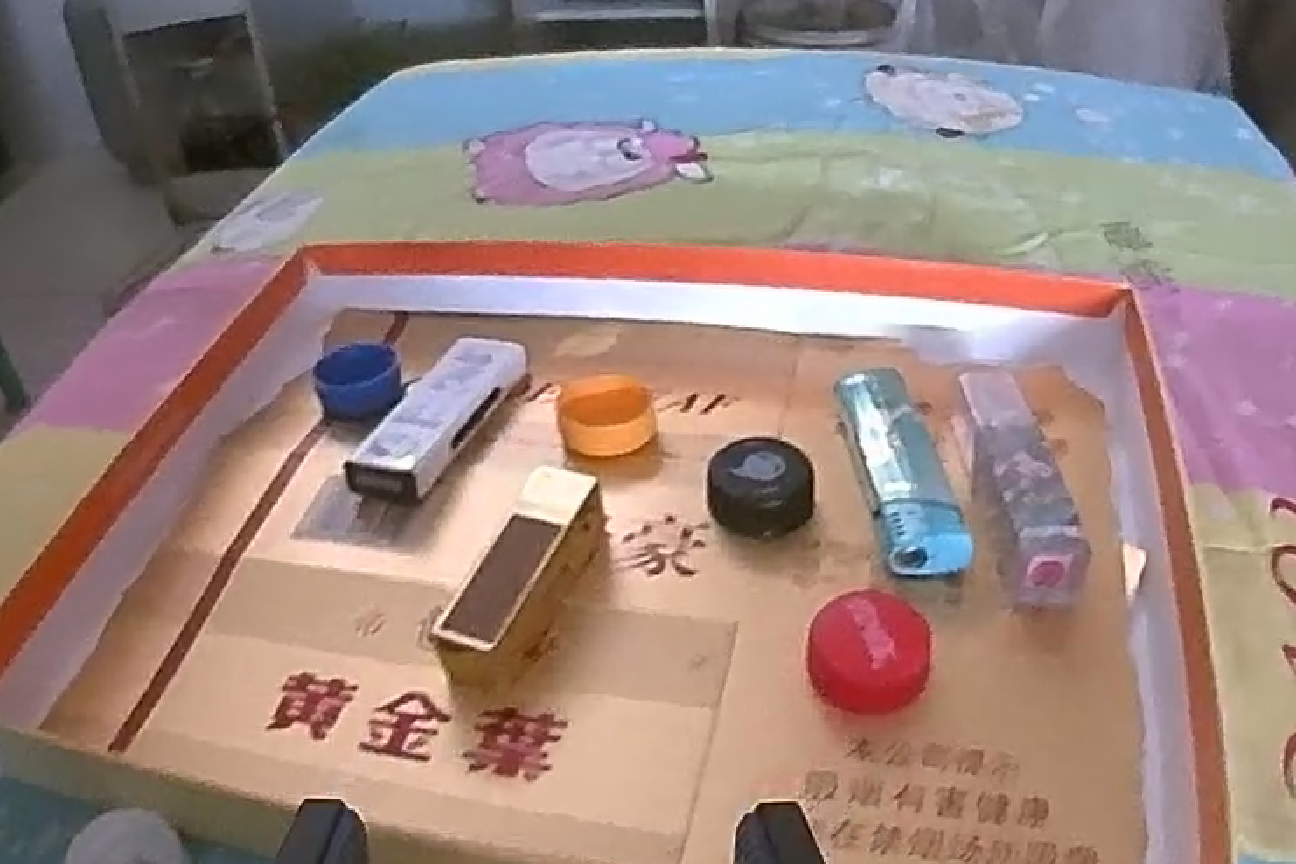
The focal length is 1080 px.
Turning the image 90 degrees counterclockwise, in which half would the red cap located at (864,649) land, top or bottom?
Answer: Top.
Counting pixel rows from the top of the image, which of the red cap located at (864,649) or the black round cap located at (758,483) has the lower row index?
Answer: The black round cap.
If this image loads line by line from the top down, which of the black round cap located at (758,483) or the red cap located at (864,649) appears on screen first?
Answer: The black round cap.
